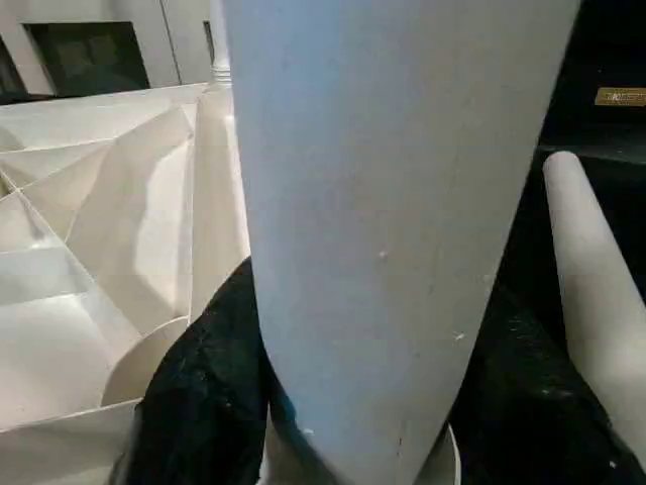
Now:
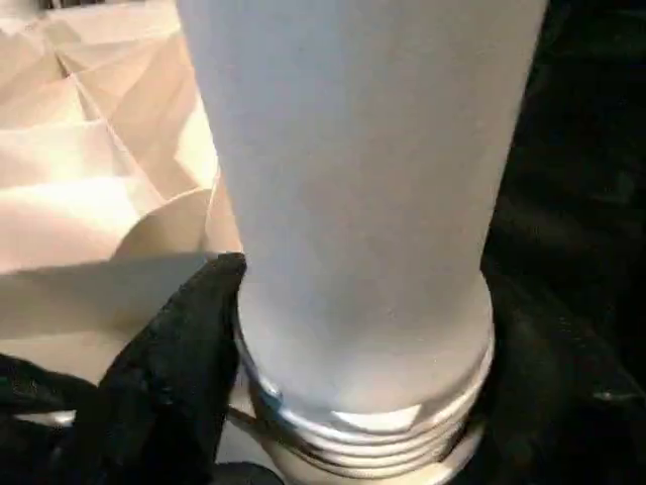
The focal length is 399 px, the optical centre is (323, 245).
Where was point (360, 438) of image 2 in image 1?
out of view
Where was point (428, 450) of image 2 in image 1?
out of view
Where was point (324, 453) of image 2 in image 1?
out of view
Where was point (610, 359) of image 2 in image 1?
on the gripper
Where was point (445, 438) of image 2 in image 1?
out of view
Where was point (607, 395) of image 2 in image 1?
on the gripper
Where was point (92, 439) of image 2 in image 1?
on the gripper
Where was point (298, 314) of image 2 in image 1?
out of view
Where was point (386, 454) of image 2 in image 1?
out of view
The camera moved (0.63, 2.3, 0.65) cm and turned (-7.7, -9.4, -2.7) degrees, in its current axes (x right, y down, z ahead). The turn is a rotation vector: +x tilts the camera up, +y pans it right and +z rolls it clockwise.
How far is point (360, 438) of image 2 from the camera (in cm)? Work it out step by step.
Match in image 1: out of view, so can't triangulate
Depth ≈ 7.1 cm
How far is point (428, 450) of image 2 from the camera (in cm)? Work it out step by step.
Match in image 1: out of view, so can't triangulate
Depth ≈ 7.4 cm
